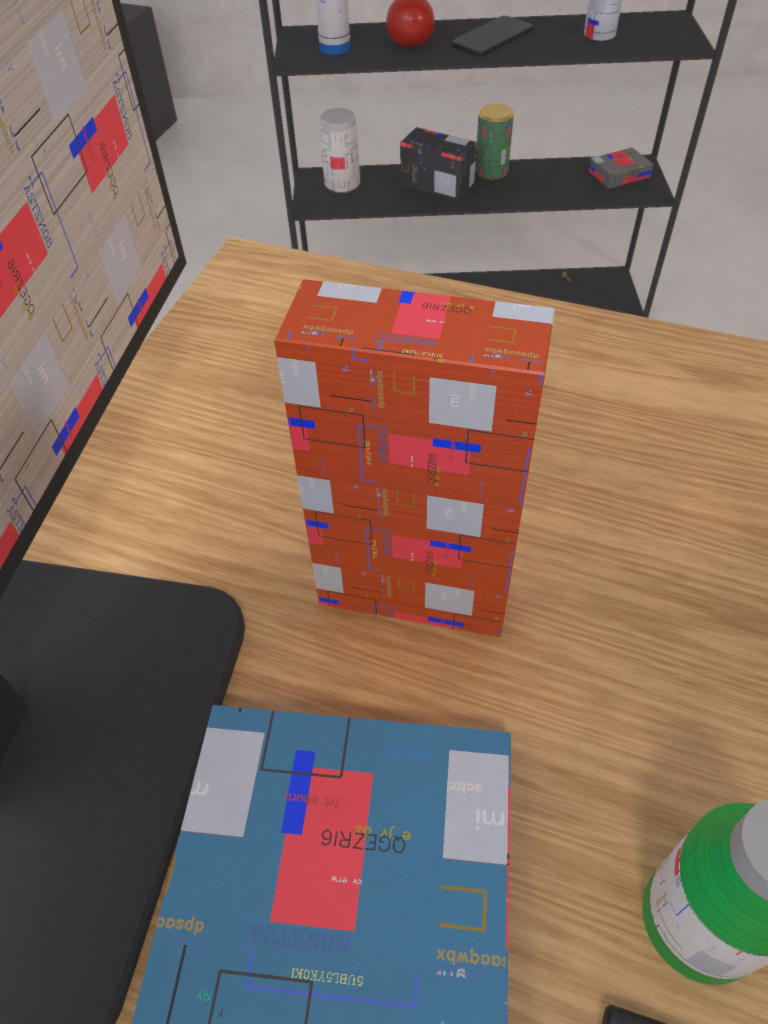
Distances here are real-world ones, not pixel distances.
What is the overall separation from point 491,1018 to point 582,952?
0.055 m

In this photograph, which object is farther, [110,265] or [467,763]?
[110,265]

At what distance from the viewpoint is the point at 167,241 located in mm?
461

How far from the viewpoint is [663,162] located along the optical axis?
7.024 ft

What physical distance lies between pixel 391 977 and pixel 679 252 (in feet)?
6.218

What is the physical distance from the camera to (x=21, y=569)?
0.448 metres

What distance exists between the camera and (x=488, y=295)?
0.602m

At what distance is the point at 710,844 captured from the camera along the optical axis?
281 mm

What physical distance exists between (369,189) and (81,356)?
1.340 metres

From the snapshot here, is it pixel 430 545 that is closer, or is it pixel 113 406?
pixel 430 545

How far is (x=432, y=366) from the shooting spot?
0.950ft

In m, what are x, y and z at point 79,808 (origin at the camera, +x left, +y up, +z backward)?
(0.137, -0.133, -0.366)

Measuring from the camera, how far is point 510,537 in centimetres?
35.6

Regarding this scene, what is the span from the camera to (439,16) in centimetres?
228.6

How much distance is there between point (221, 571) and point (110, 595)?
0.060m

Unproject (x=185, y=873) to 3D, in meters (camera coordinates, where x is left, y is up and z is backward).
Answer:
(0.081, -0.147, -0.333)

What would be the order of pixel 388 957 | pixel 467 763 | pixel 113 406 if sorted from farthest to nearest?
pixel 113 406 → pixel 467 763 → pixel 388 957
